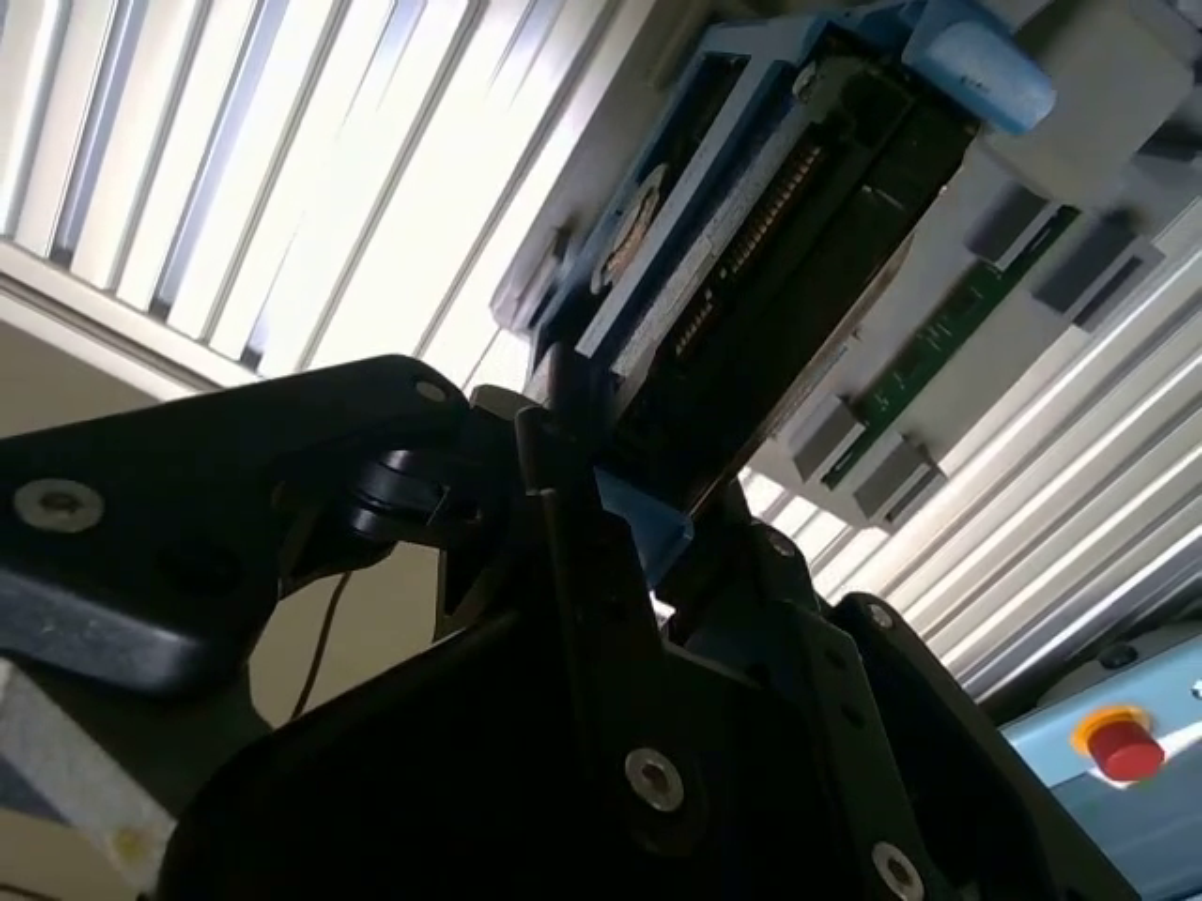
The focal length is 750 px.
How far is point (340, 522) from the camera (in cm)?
9.9
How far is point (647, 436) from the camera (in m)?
0.126
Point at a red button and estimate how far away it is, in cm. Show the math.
Pixel: (1129, 755)
Edge pixels: (1104, 773), (1146, 730)
Size in pixels = √((1146 - 1104)² + (773 - 730)²) = 60 px
Real size ≈ 2.9 cm
Depth = focal length · real size / size in pixels = 750 · 2.9 / 60 = 36.2 cm
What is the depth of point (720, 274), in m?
0.119
